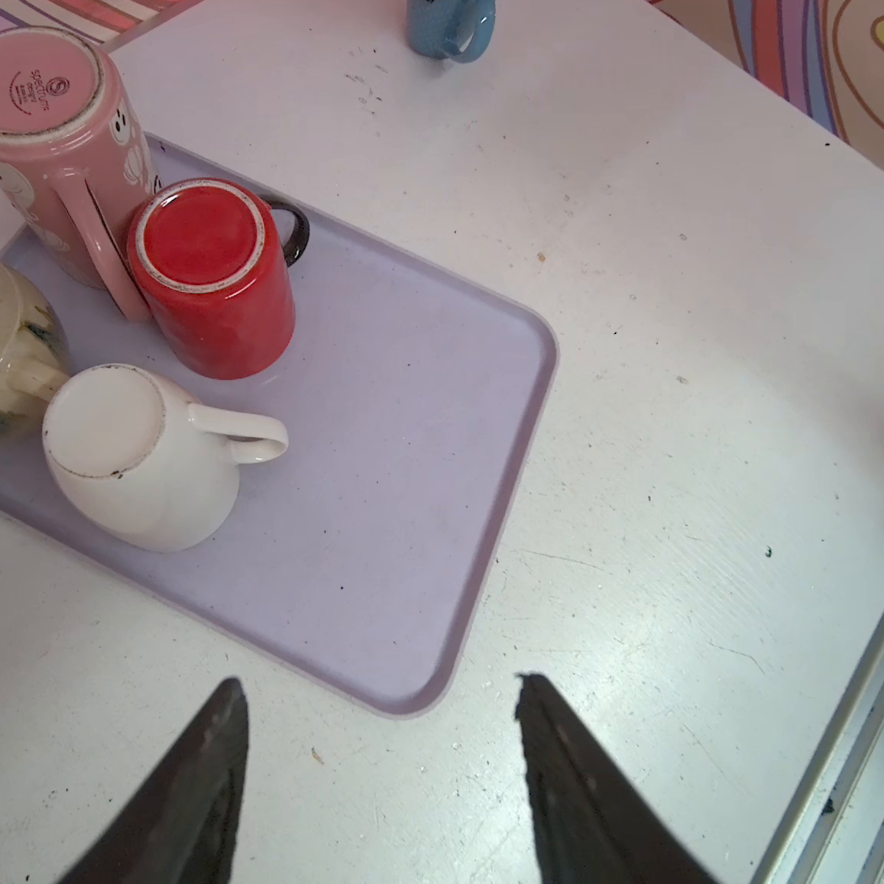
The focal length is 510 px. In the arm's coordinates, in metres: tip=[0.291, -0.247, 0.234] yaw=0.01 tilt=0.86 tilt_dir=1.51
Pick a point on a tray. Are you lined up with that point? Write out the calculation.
Tray: pixel (342, 567)
Spot straight below the gripper: (349, 669)
Error right in the picture: about -0.005 m
Error up in the picture: about 0.054 m
Picture right, in the arm's axes = (cos(yaw), sin(yaw)) = (cos(0.01), sin(0.01)) = (1.000, 0.010)
Picture up, in the arm's axes = (-sin(yaw), cos(yaw)) = (-0.010, 1.000)
Move = error right * picture right + error up * picture up = -0.005 * (1.000, 0.010) + 0.054 * (-0.010, 1.000) = (-0.006, 0.054) m
New position = tip + move = (0.291, -0.247) + (-0.006, 0.054) = (0.285, -0.193) m
Distance to move = sqrt((-0.006)^2 + 0.054^2) = 0.054 m
Lined up (within 0.02 m)? 0.054 >= 0.02, so no
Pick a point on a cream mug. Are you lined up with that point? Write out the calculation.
Cream mug: pixel (144, 452)
Spot straight below the gripper: (349, 669)
Error right in the picture: about -0.094 m
Error up in the picture: about 0.085 m
Picture right, in the arm's axes = (cos(yaw), sin(yaw)) = (cos(0.01), sin(0.01)) = (1.000, 0.010)
Picture up, in the arm's axes = (-sin(yaw), cos(yaw)) = (-0.010, 1.000)
Move = error right * picture right + error up * picture up = -0.094 * (1.000, 0.010) + 0.085 * (-0.010, 1.000) = (-0.095, 0.084) m
New position = tip + move = (0.291, -0.247) + (-0.095, 0.084) = (0.196, -0.163) m
Distance to move = sqrt((-0.095)^2 + 0.084^2) = 0.127 m
Lined up (within 0.02 m)? 0.127 >= 0.02, so no
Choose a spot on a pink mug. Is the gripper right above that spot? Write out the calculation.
Pink mug: pixel (37, 95)
Spot straight below the gripper: (349, 669)
Error right in the picture: about -0.171 m
Error up in the picture: about 0.263 m
Picture right, in the arm's axes = (cos(yaw), sin(yaw)) = (cos(0.01), sin(0.01)) = (1.000, 0.010)
Picture up, in the arm's axes = (-sin(yaw), cos(yaw)) = (-0.010, 1.000)
Move = error right * picture right + error up * picture up = -0.171 * (1.000, 0.010) + 0.263 * (-0.010, 1.000) = (-0.174, 0.261) m
New position = tip + move = (0.291, -0.247) + (-0.174, 0.261) = (0.117, 0.014) m
Distance to move = sqrt((-0.174)^2 + 0.261^2) = 0.314 m
Lined up (within 0.02 m)? 0.314 >= 0.02, so no
